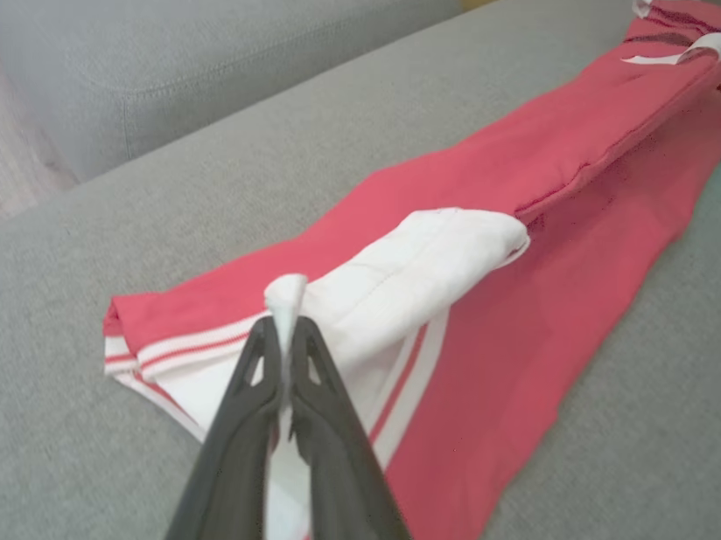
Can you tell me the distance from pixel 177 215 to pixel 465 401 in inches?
7.70

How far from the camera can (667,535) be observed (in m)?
0.188

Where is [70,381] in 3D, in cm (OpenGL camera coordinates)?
(-13.8, -5.3, -18.1)

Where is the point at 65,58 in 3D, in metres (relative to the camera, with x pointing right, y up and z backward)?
(-0.324, 0.238, -0.430)

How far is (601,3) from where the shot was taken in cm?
54.1

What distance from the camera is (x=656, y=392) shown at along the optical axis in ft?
0.733

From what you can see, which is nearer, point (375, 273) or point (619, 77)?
point (375, 273)

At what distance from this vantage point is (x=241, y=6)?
1.574 ft

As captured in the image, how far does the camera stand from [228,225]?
9.90 inches

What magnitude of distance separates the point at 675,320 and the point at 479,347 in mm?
119

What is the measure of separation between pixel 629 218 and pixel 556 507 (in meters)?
0.162

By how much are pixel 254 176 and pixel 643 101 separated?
23.0 centimetres

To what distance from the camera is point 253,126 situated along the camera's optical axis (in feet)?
1.089

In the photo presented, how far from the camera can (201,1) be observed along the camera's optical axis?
47.1 cm

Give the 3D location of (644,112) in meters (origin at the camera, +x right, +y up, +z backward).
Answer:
(0.153, 0.086, -0.262)

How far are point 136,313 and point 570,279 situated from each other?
21.9 cm

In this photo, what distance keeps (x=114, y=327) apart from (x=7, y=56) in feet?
2.262

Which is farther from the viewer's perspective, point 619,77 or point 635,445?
point 619,77

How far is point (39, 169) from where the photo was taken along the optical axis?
772mm

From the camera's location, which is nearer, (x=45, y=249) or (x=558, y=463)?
(x=558, y=463)

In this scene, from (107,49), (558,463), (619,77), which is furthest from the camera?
(107,49)

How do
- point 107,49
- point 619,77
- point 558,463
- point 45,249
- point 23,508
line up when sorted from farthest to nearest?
point 107,49, point 619,77, point 45,249, point 558,463, point 23,508

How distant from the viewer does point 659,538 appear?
0.187 m
